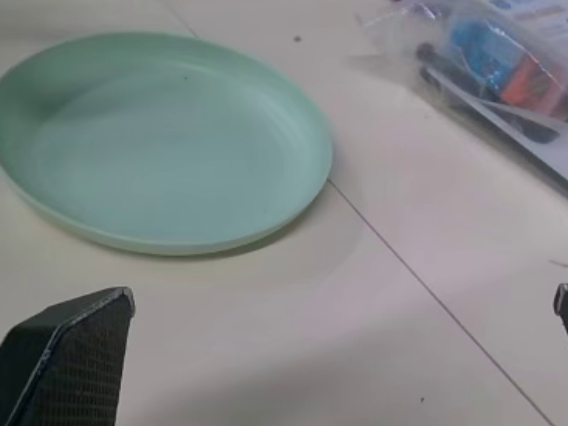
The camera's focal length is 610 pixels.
Q: how far away is the plate located at <155, 138> from the surface at <195, 45>
In mm, please. Leave out the unit.
A: 90
Q: Report the point-to-point distance between the surface at <211, 107> and the surface at <266, 405>. In mm, please. Leave out the unit.
A: 214
Q: Is the plate located at <155, 138> in front of the surface at <266, 405>, as seen from the camera?
A: no
Q: Work out how far the surface at <96, 130> is from the camera's viewpoint. In mm, please. Leave out the unit.
A: 362
Q: Give me the range from the camera to the surface at <211, 107>. In mm, please. Leave out the unit.
A: 402
Q: What's the depth of the surface at <344, 319> in this frame? In mm, please. Leave out the unit.
A: 306
Q: What depth does the camera see the surface at <195, 45> at? In mm, please. Leave out the unit.
A: 427
Q: Is the surface at <169, 39> further away from the camera than the surface at <75, 360>?
A: yes
